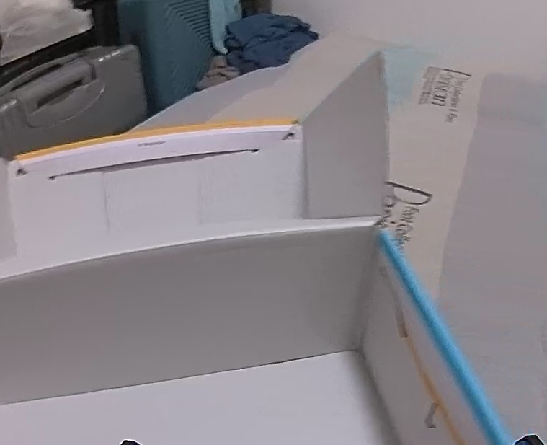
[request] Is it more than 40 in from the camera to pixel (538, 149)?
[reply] no
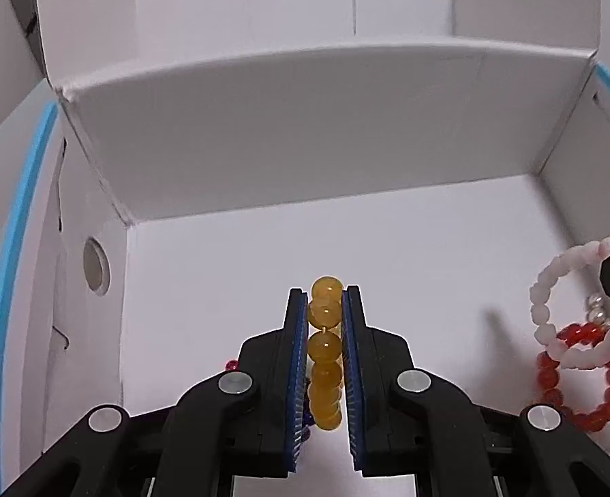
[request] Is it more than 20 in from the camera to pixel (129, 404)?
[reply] no
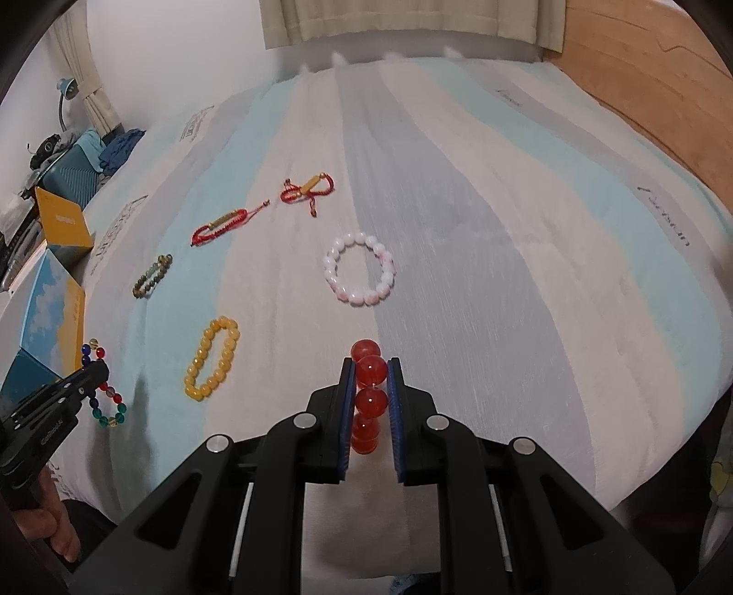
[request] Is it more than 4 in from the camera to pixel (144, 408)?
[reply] yes
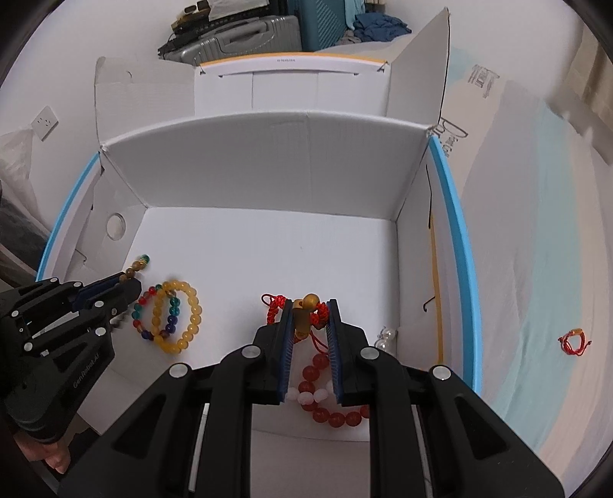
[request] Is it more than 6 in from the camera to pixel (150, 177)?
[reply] yes
